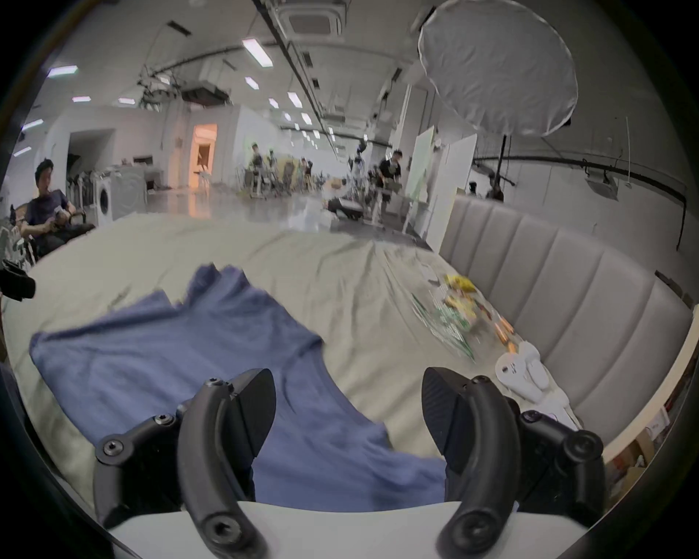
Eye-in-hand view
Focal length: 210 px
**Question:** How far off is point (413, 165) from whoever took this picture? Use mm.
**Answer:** 3934

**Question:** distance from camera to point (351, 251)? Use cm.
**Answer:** 82.0

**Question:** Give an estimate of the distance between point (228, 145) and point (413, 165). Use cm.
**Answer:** 578.3

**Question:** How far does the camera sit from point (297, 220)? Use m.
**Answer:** 3.373

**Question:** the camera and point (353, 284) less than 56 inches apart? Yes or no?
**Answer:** yes

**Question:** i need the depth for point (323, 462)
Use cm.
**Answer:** 17.6

